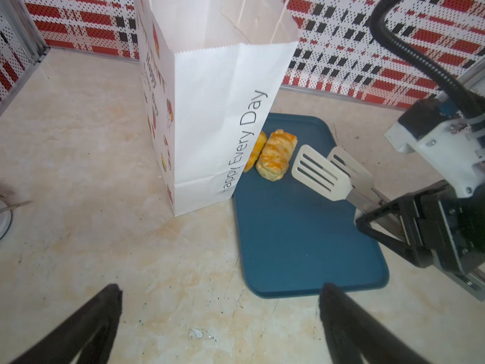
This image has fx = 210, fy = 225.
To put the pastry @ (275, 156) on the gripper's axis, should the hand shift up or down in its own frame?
For pointing at the pastry @ (275, 156), the required vertical shift in the gripper's frame is down.
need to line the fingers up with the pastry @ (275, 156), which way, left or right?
right
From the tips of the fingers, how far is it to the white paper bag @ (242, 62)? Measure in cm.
Around 15.6 cm to the white paper bag @ (242, 62).
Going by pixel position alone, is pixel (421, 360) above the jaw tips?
No.
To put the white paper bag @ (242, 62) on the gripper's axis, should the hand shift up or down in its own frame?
For pointing at the white paper bag @ (242, 62), the required vertical shift in gripper coordinates is up.
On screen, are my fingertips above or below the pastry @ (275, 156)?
In the picture, the fingertips are below the pastry @ (275, 156).
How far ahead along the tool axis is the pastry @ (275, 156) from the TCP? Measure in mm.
Around 316 mm to go.
